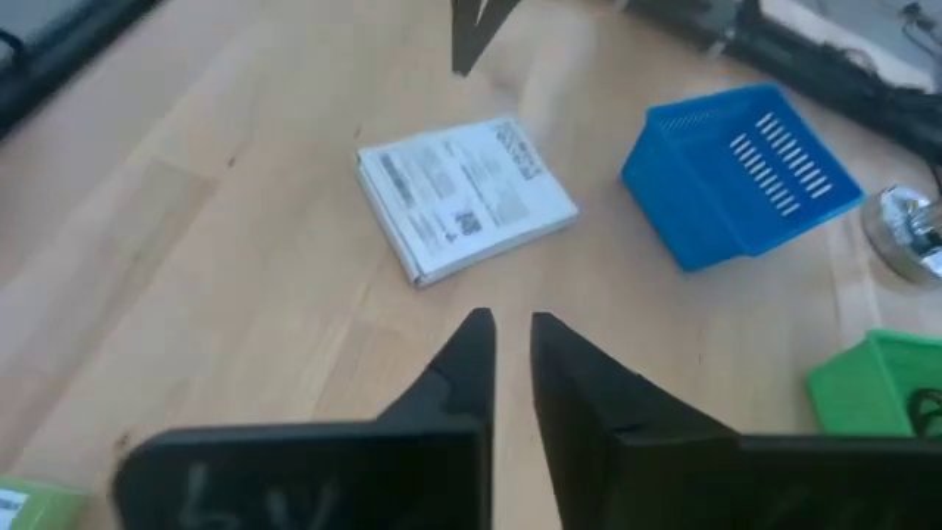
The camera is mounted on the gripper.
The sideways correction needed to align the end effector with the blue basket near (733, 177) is 208 mm to the right.
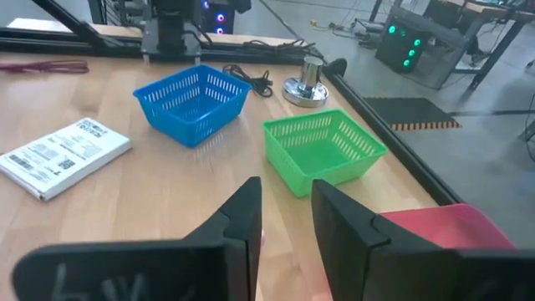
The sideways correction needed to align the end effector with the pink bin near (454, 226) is 210 mm to the right.
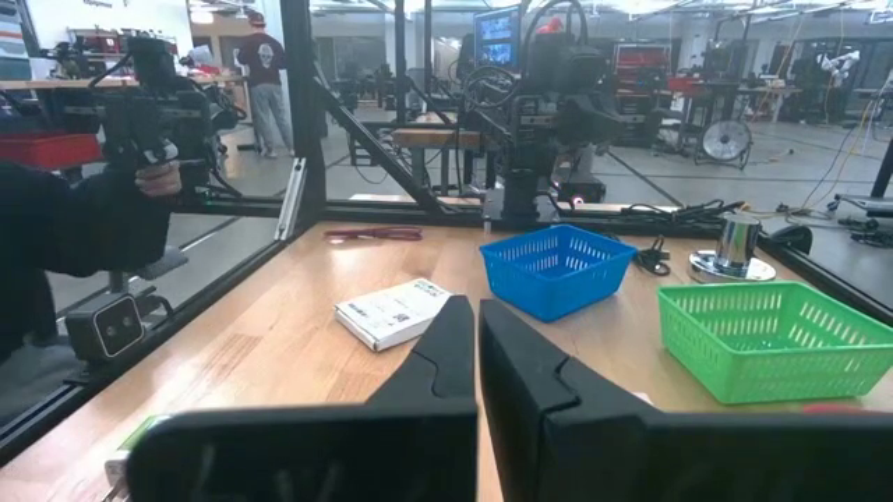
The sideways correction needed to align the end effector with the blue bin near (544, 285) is 86 mm to the right.
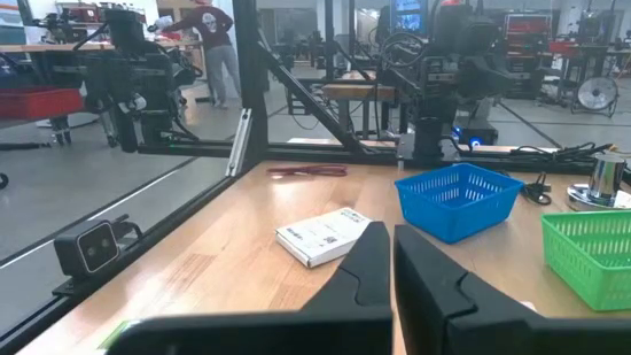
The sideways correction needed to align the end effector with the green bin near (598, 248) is 261 mm to the right.
